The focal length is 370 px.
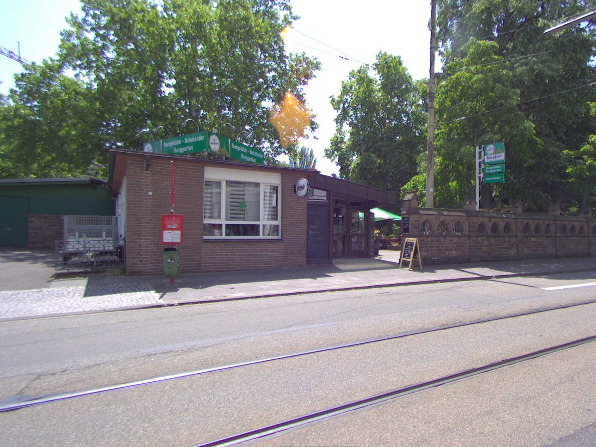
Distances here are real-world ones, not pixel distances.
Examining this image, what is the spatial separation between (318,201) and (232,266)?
4.05 meters

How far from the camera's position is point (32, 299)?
784 centimetres

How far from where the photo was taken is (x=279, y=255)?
12.9 metres

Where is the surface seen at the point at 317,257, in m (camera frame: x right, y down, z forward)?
(0.73, 1.22, 13.82)

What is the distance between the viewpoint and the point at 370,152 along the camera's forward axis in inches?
1531

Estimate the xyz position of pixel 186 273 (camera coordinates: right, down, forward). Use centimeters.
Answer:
(-325, 141, 1098)

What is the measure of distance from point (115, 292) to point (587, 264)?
727 inches

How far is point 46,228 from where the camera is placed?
21544mm

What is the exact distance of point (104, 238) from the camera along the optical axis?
461 inches

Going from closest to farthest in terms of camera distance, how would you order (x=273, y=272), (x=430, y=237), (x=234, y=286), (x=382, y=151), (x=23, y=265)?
(x=234, y=286), (x=273, y=272), (x=23, y=265), (x=430, y=237), (x=382, y=151)

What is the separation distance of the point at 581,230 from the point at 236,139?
20.5m

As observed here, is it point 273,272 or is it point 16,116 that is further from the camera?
point 16,116

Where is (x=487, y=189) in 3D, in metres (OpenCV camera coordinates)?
(13.32, -2.33, 25.14)

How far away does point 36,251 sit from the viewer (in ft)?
56.9

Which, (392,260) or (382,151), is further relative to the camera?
(382,151)

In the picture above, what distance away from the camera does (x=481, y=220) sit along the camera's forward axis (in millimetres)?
16487

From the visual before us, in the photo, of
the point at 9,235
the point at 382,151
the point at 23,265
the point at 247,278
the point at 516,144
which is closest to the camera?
the point at 247,278

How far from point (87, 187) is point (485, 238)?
2214cm

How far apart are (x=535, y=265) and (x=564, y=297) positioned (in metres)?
7.65

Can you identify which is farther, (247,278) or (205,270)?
(205,270)

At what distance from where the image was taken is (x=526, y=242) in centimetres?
1783

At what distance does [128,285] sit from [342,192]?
9.44m

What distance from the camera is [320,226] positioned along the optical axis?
1404 cm
